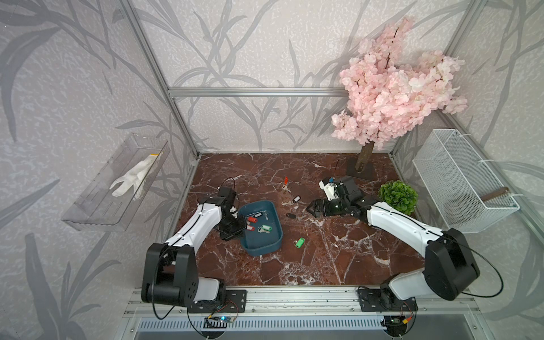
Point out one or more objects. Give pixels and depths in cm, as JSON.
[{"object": "green key tag with key", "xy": [299, 244], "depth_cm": 88.8}, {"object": "brush with wooden handle", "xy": [506, 190], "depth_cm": 60.6}, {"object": "green artificial plant ball", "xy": [398, 194], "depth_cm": 87.7}, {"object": "pink blossom artificial tree", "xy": [389, 89], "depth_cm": 62.9}, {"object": "white wire mesh basket", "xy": [472, 201], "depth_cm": 61.7}, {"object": "white glove on shelf", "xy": [137, 177], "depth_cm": 64.4}]
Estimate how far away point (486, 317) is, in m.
0.717
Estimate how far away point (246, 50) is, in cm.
84.7
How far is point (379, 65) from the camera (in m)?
0.821
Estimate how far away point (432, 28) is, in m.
0.792
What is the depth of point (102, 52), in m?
0.647
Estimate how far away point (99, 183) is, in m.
0.633
